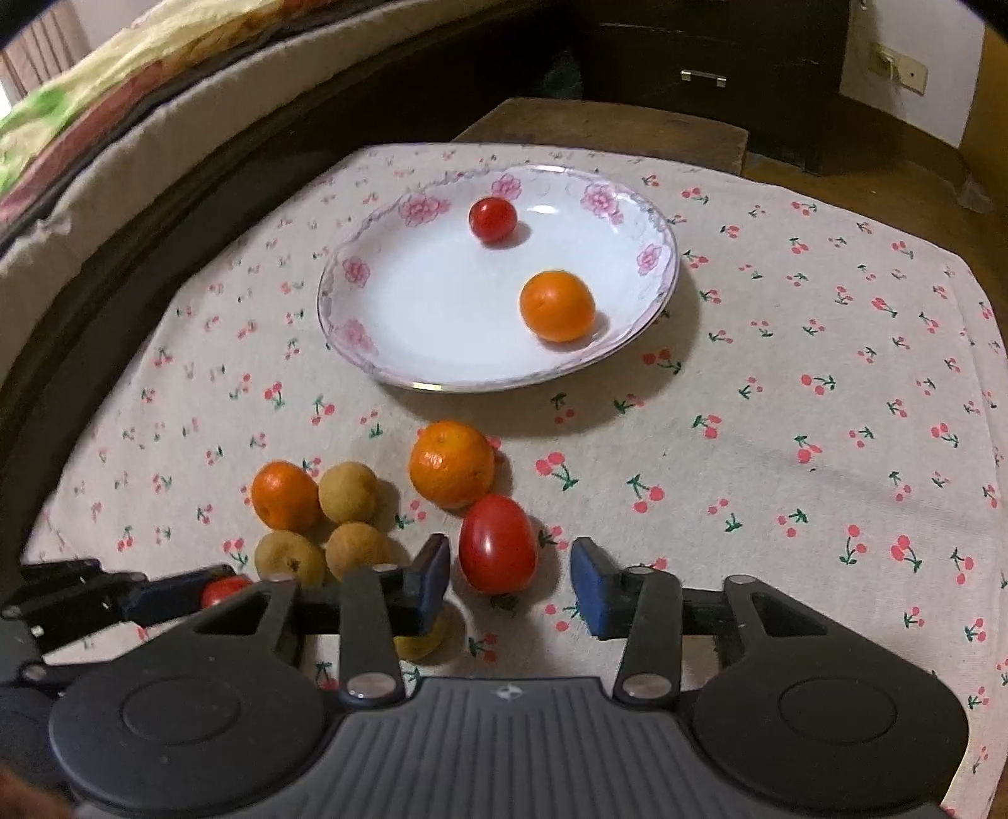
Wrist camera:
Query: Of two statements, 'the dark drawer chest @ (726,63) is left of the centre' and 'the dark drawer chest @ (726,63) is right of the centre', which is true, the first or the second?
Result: The second.
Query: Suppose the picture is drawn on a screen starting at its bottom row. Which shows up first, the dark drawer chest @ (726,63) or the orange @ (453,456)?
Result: The orange.
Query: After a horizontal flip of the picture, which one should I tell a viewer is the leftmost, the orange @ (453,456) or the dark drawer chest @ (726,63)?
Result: The dark drawer chest.
